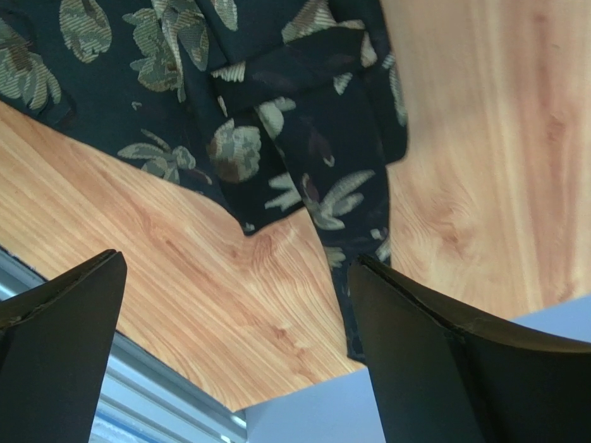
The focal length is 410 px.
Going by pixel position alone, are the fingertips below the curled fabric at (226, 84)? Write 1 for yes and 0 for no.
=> 1.
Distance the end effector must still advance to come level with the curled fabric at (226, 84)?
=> Something like 0.058 metres.
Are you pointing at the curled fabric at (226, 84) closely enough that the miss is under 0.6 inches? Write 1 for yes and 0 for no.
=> 0
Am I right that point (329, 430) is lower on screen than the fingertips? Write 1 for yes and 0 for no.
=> 1.
